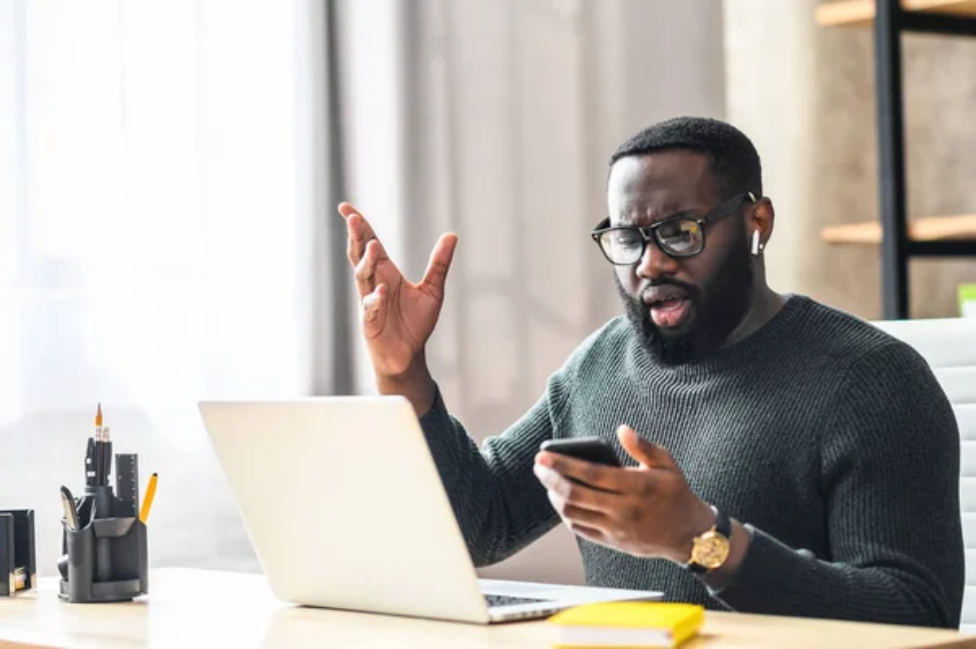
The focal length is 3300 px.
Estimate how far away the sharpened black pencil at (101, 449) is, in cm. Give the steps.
Opposite edges: (100, 403), (102, 485)
Real span across the line of sight ≈ 9.5 cm
Apparent span = √((102 − 100)² + (485 − 403)²) = 82 px
Distance from the camera = focal length × real span ÷ apparent span = 3300 × 9.5 ÷ 82 = 382.3 cm
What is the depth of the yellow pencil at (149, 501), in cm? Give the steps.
Opposite edges: (156, 473), (141, 522)
Real span across the line of sight ≈ 6.1 cm
Apparent span = √((156 − 141)² + (522 − 473)²) = 51 px
Distance from the camera = focal length × real span ÷ apparent span = 3300 × 6.1 ÷ 51 = 394.7 cm
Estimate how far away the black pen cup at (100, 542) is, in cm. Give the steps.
Opposite edges: (101, 487), (101, 602)
Real span across the line of sight ≈ 13.2 cm
Apparent span = 602 − 487 = 115 px
Distance from the camera = focal length × real span ÷ apparent span = 3300 × 13.2 ÷ 115 = 378.8 cm
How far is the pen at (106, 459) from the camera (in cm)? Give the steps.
Opposite edges: (108, 426), (104, 486)
Real span across the line of sight ≈ 6.9 cm
Apparent span = √((108 − 104)² + (486 − 426)²) = 60 px
Distance from the camera = focal length × real span ÷ apparent span = 3300 × 6.9 ÷ 60 = 379.5 cm
